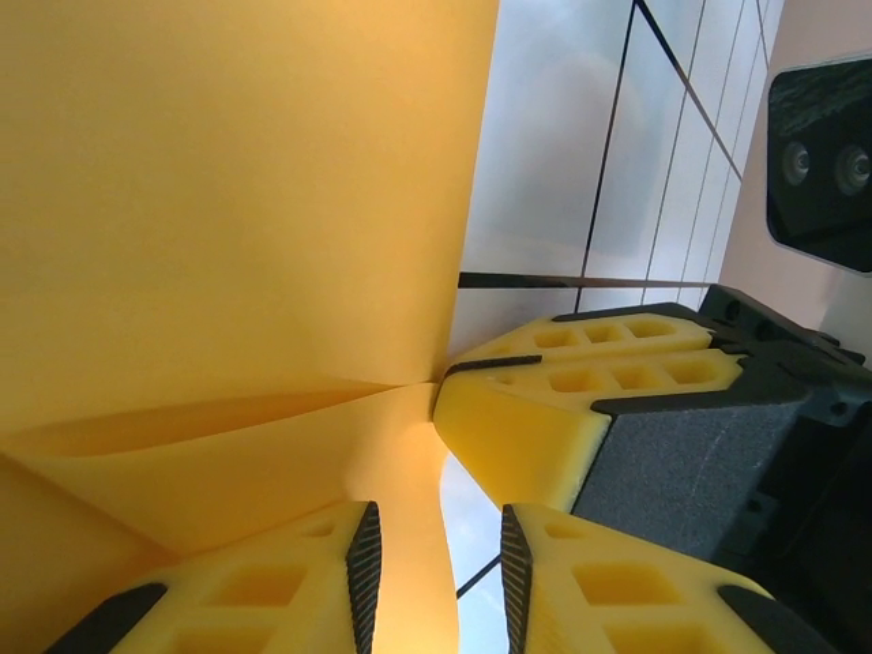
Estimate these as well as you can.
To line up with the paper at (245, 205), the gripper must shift left.
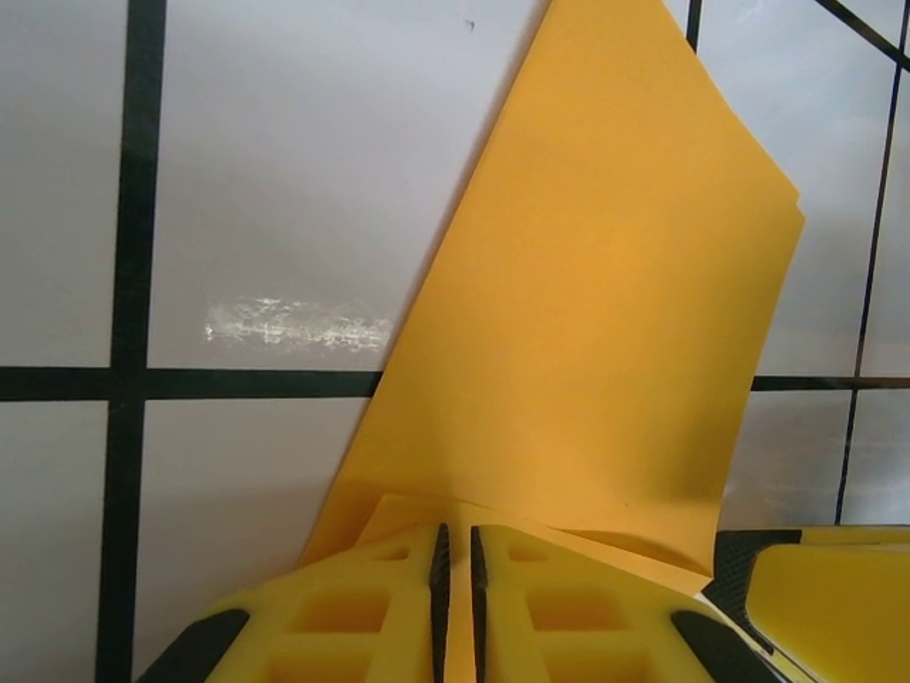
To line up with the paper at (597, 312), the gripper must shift right.
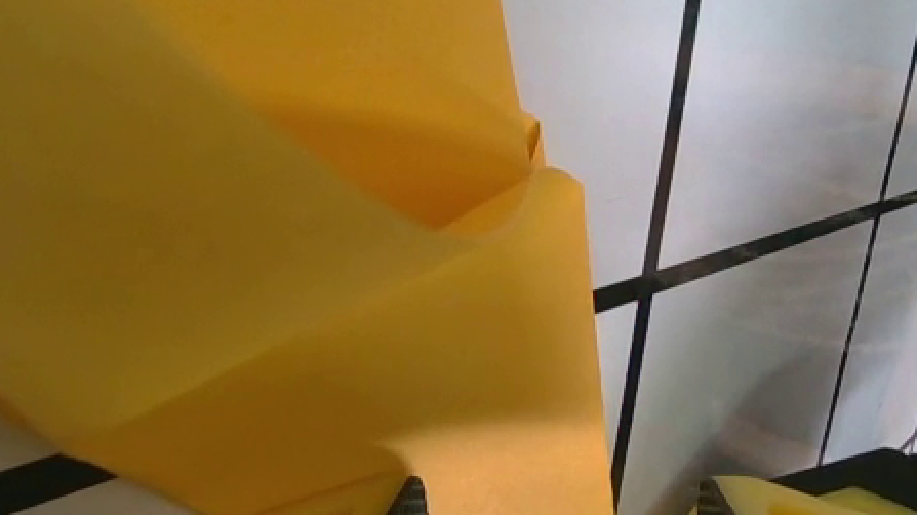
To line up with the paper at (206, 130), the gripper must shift left.
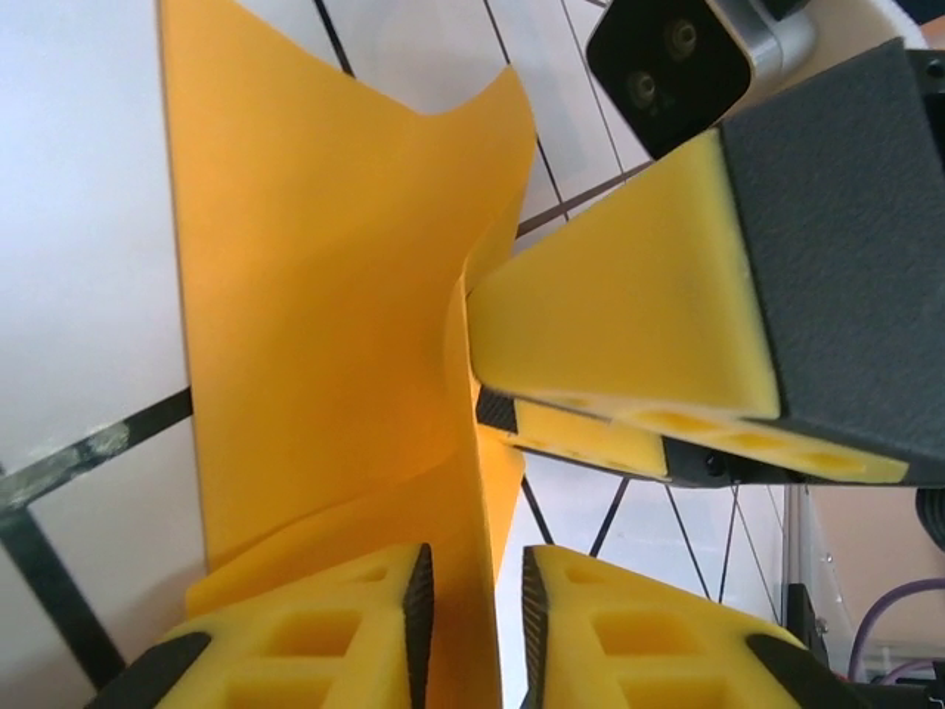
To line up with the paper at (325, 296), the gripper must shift left.
